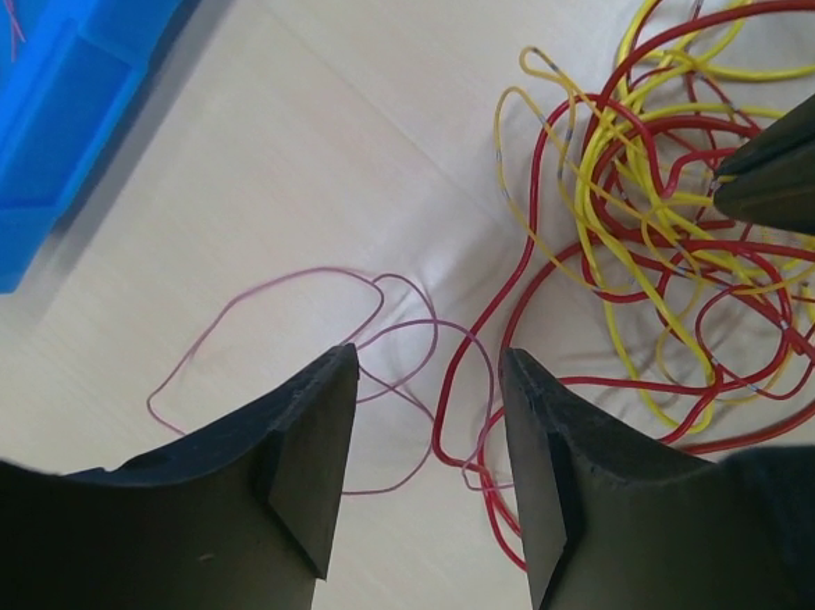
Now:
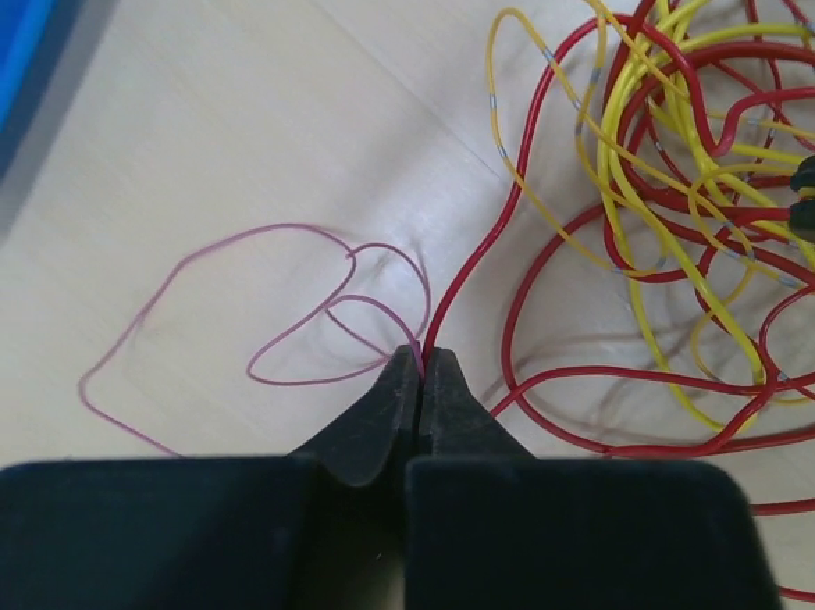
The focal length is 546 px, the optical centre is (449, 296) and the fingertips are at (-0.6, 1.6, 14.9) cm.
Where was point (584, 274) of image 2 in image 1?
[568, 302]
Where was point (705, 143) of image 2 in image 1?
[657, 188]
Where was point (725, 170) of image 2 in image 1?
[675, 210]
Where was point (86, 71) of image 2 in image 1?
[155, 135]
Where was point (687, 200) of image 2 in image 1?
[641, 225]
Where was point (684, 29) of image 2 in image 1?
[641, 105]
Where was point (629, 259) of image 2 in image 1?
[603, 286]
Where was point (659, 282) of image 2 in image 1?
[627, 303]
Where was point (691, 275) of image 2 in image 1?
[651, 295]
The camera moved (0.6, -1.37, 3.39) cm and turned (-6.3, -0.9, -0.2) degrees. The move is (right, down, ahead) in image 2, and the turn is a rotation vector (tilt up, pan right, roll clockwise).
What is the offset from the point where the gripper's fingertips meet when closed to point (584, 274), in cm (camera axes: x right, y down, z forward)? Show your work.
Match in image 1: (568, 302)
Lens distortion: small
Corrected for the turn = (568, 302) rotated by (6.3, 0.9, 0.2) degrees = (578, 242)
Shift in y = 242 - 274 = -32 px
Pixels from centre = 242 - 296 = -54 px
Depth = (focal length * move down - pixels from centre * move ahead) / shift = (546 * (-1.37) - (-54) * 3.39) / (-32) = (-748.02 - (-183.06)) / (-32) = -564.96 / (-32) = 17.7 cm
Right of the camera = (x - centre x) * depth / focal length = (584 - 449) * 17.7 / 546 = 4.4 cm
Down from the camera = (y - centre y) * depth / focal length = (274 - 296) * 17.7 / 546 = -0.7 cm
From the fingertips = (right, down, depth) - fingertips = (4.4, -0.7, 17.7) - (-0.6, 1.6, 14.9) = (5.0, -2.3, 2.8) cm
If I closed now, would that point be between the fingertips? no
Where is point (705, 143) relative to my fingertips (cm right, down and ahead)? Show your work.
Match in image 1: (657, 188)
Lens distortion: small
Corrected for the turn = (657, 188) rotated by (6.3, 0.9, 0.2) degrees = (674, 124)
Shift in x = 674 - 705 = -31 px
Pixels from centre = 674 - 449 = 225 px
Depth = (focal length * move right - pixels from centre * move ahead) / shift = (546 * 0.6 - 225 * 3.39) / (-31) = (327.6 - 762.75) / (-31) = -435.15 / (-31) = 14.0 cm
Right of the camera ~ 6.7 cm
Down from the camera ~ -4.0 cm
From the fingertips = (right, down, depth) - fingertips = (6.7, -4.0, 14.0) - (-0.6, 1.6, 14.9) = (7.3, -5.6, -0.9) cm
If I closed now, would that point be between the fingertips? no
